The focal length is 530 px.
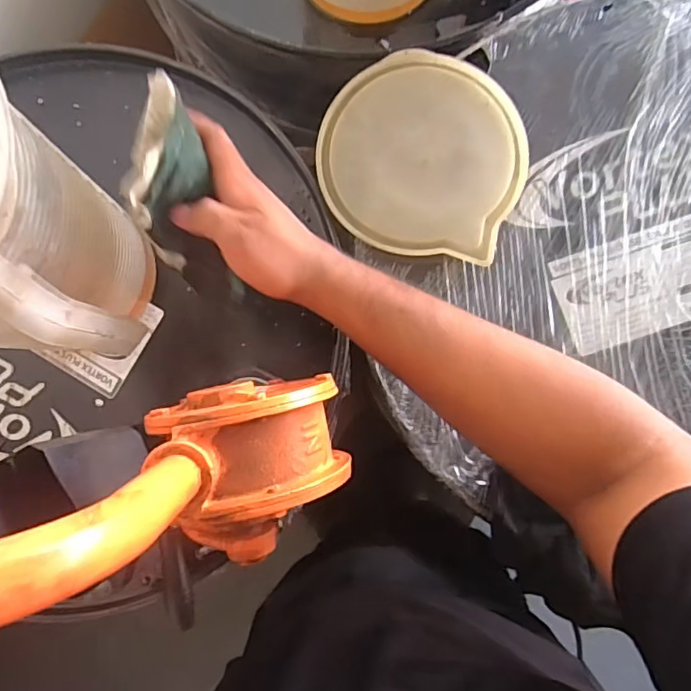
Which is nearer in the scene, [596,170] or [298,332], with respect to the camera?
[596,170]

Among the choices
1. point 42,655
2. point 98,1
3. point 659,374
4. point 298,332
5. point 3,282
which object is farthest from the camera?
point 42,655

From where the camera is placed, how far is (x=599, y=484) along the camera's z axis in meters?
0.31

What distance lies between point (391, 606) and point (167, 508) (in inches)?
9.41

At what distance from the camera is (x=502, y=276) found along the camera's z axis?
523 millimetres

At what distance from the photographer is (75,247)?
383 millimetres

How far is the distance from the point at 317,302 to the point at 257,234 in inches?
2.43

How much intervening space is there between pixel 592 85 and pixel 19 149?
52.3cm

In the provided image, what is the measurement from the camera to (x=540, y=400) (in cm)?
32.9

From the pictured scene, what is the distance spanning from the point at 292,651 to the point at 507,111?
51.2 centimetres

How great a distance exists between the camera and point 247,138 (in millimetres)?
562

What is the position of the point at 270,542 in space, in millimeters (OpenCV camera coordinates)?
(-47, 124, 339)

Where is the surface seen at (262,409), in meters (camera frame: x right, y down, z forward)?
(-0.045, 0.034, 0.287)

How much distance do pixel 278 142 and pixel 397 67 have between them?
0.14m

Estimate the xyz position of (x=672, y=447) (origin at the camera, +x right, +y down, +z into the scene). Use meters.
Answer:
(0.182, 0.057, 0.302)

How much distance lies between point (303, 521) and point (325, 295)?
3.547 feet

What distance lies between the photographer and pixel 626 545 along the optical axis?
10.70 inches

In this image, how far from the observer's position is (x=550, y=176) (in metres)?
0.54

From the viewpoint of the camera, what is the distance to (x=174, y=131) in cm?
33.6

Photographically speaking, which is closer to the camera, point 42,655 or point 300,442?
point 300,442

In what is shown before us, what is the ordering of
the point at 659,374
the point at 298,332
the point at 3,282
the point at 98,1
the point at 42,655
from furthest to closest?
1. the point at 42,655
2. the point at 98,1
3. the point at 298,332
4. the point at 659,374
5. the point at 3,282

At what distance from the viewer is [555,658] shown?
42.4cm
